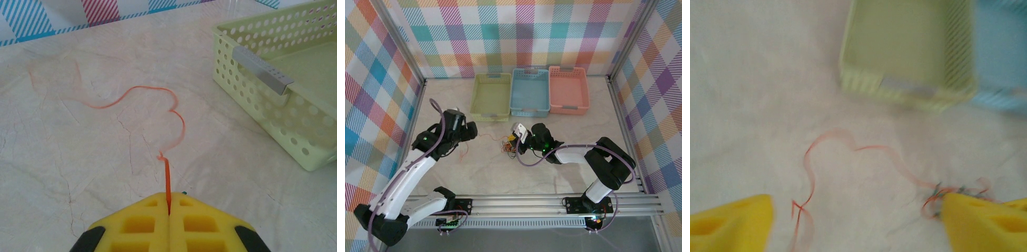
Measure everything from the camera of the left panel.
In which direction and by how much should the end effector translate sideways to align with the green basket seen at <263, 68>? In cm, please.
9.4 to the right

I want to know how far the green basket seen at <263, 68> is from the camera. In cm, please.
20.3

